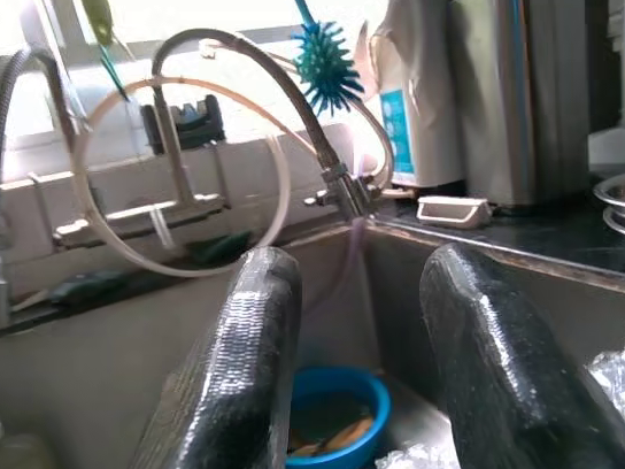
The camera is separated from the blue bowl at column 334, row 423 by 53.8 centimetres.
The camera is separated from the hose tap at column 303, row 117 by 42.7 centimetres.
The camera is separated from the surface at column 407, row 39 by 51.9 centimetres.
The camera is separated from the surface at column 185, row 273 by 50.7 centimetres.
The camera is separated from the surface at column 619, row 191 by 32.7 centimetres.
